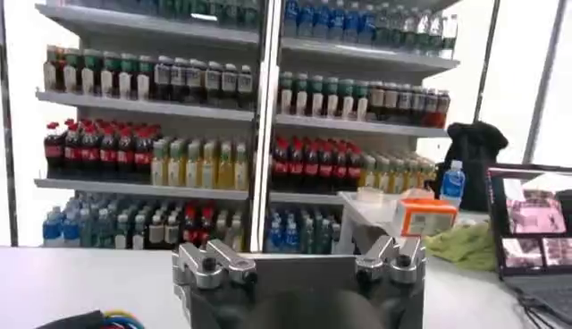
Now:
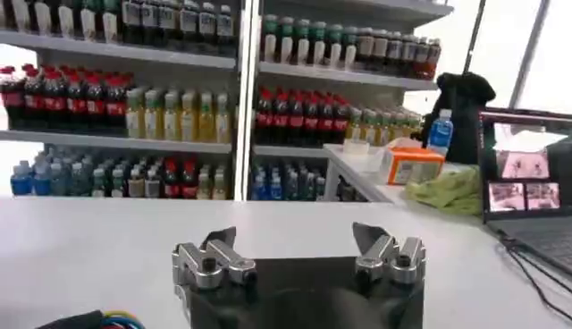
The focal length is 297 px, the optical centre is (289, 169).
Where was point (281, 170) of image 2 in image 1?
[296, 216]
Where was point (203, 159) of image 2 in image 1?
[221, 205]
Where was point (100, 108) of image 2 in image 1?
[128, 158]
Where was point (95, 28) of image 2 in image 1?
[130, 87]
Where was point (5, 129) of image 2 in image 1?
[44, 177]
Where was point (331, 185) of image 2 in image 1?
[346, 232]
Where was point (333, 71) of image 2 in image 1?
[346, 122]
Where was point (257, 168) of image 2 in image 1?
[273, 214]
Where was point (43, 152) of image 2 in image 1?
[74, 198]
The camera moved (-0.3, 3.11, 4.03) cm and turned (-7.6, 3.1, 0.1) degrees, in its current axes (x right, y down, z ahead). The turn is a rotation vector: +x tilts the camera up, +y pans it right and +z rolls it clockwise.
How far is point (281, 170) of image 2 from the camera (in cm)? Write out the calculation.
Same point in image 1: (296, 216)
Lens distortion: small
Without the rotation = (296, 216) rotated by (7.6, -3.1, -0.1) degrees = (280, 176)
Disparity in y = 176 - 170 = 6 px, too small to triangulate
Depth by eye ≈ 152.6 cm
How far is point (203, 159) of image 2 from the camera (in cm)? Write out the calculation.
Same point in image 1: (221, 205)
Lens distortion: small
Without the rotation = (221, 205) rotated by (7.6, -3.1, -0.1) degrees = (204, 166)
Disparity in y = 166 - 159 = 7 px, too small to triangulate
Depth by eye ≈ 148.3 cm
